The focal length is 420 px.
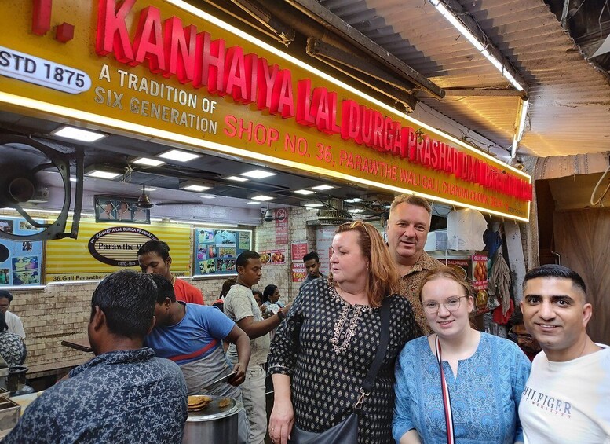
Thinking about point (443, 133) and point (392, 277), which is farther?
point (443, 133)

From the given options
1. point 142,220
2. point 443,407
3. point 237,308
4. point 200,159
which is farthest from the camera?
point 142,220

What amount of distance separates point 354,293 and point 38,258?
21.6 ft

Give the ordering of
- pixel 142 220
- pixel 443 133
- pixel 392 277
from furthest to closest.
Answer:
1. pixel 142 220
2. pixel 443 133
3. pixel 392 277

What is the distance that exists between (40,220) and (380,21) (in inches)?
247

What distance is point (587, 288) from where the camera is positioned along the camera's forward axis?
7652 mm

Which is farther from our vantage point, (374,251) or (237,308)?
(237,308)

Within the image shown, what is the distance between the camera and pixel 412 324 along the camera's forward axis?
2330 millimetres

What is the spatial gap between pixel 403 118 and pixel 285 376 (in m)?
3.57

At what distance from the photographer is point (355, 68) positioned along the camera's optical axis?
4.04 metres

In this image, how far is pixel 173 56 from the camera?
2674mm

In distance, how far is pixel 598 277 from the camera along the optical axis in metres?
7.50

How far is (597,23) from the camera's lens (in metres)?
4.13

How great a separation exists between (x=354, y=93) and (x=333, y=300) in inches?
103

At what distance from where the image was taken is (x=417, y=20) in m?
3.78

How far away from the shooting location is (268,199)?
5477mm

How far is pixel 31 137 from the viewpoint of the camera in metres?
2.58

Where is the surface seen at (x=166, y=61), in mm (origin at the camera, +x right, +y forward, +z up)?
(-866, 2654, 1004)

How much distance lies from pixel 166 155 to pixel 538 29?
3451 mm

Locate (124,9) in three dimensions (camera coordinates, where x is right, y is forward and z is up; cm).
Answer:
(-107, 251, 126)

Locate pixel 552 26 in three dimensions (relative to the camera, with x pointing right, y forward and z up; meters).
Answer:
(2.18, 3.73, 1.72)

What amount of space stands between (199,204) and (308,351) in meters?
7.48

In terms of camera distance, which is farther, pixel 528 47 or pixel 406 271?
pixel 528 47
